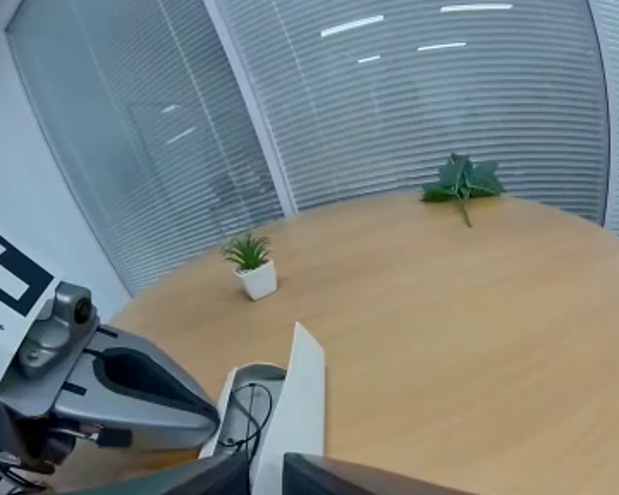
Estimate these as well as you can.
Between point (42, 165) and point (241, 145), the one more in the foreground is point (241, 145).
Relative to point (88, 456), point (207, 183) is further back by 90.2 cm.
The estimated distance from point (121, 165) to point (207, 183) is 50.7 cm.
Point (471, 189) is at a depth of 61.3 cm.
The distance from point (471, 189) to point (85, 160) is 167.8 cm.
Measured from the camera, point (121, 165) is 110.0 cm away.
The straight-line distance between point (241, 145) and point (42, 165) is 135.0 cm.
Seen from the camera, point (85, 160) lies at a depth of 112.6 cm.
